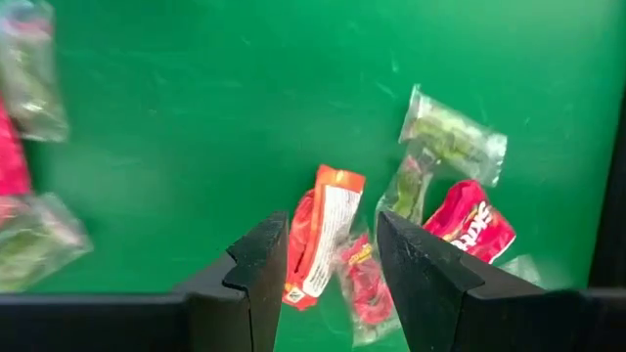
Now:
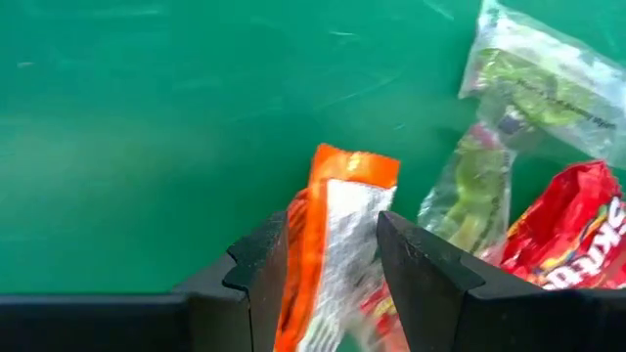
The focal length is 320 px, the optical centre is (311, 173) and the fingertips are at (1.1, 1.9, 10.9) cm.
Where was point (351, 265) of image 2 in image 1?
[336, 233]
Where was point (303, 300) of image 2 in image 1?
[308, 252]
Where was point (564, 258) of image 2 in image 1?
[455, 234]
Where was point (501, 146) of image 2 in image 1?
[418, 169]
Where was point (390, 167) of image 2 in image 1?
[360, 180]
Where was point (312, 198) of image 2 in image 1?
[315, 195]
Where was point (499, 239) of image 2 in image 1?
[417, 220]
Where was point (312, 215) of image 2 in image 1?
[316, 203]
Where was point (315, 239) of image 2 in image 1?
[316, 217]
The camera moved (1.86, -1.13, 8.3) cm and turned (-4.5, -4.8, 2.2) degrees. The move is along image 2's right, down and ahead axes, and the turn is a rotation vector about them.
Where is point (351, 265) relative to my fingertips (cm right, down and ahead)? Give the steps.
Match in image 1: (336, 233)
Lens distortion: small
With the camera's turn undone = (336, 233) rotated by (4.5, 4.8, -2.2) degrees = (365, 206)
Shift in y = 206 - 265 = -59 px
Pixels from centre = 206 - 173 = 33 px
Depth = (focal length * move down - pixels from centre * move ahead) / shift = (320 * (-1.13) - 33 * 8.3) / (-59) = (-361.6 - 273.9) / (-59) = -635.5 / (-59) = 10.8 cm
Right of the camera = (x - centre x) * depth / focal length = (351 - 311) * 10.8 / 320 = 1.4 cm
Down from the camera = (y - centre y) * depth / focal length = (265 - 173) * 10.8 / 320 = 3.1 cm
Offset = (right, down, depth) - fingertips = (1.4, 3.1, 10.8) - (1.1, 1.9, 10.9) = (0.3, 1.2, -0.1) cm
Between the fingers? maybe
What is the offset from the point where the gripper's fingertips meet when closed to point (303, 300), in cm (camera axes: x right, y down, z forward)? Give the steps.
Match in image 1: (308, 252)
Lens distortion: small
With the camera's turn undone = (308, 252) rotated by (4.5, 4.8, -2.2) degrees = (337, 226)
Shift in y = 226 - 300 = -74 px
Pixels from centre = 226 - 173 = 53 px
Depth = (focal length * move down - pixels from centre * move ahead) / shift = (320 * (-1.13) - 53 * 8.3) / (-74) = (-361.6 - 439.9) / (-74) = -801.5 / (-74) = 10.8 cm
Right of the camera = (x - centre x) * depth / focal length = (303 - 311) * 10.8 / 320 = -0.3 cm
Down from the camera = (y - centre y) * depth / focal length = (300 - 173) * 10.8 / 320 = 4.3 cm
Offset = (right, down, depth) - fingertips = (-0.3, 4.3, 10.8) - (1.1, 1.9, 10.9) = (-1.4, 2.4, -0.1) cm
Between the fingers? no
